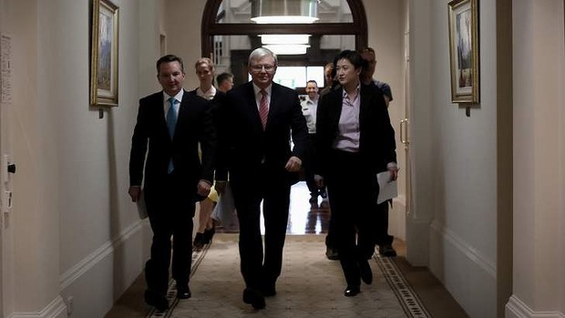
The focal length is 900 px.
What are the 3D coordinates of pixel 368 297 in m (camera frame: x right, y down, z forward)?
(0.63, 1.02, 6.61)

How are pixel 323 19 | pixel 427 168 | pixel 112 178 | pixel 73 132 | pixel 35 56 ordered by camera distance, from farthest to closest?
pixel 323 19 > pixel 427 168 > pixel 112 178 > pixel 73 132 > pixel 35 56

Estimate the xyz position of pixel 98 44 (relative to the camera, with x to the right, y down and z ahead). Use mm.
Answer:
(-1216, -760, 5953)

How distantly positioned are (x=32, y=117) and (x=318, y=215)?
26.6 ft

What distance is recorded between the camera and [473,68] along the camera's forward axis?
5.81 meters

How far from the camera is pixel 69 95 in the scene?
529cm

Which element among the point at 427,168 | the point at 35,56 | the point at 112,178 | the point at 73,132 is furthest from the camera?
the point at 427,168

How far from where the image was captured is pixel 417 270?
775 centimetres

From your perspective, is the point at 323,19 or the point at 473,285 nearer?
the point at 473,285

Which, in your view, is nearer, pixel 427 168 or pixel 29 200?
pixel 29 200

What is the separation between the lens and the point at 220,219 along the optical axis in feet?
29.8

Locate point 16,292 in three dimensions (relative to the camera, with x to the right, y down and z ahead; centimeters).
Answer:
(-133, 67, 448)

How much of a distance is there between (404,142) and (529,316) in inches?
210

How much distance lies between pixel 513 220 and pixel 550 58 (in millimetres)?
936

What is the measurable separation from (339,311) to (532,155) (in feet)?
7.05

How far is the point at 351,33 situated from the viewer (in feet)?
35.6

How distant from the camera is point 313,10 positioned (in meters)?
11.3

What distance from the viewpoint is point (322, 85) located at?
48.2ft

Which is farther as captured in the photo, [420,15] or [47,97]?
[420,15]

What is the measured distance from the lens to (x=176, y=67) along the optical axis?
635 cm

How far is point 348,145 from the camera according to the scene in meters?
6.62

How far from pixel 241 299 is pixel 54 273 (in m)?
2.08

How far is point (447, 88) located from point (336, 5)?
4287mm
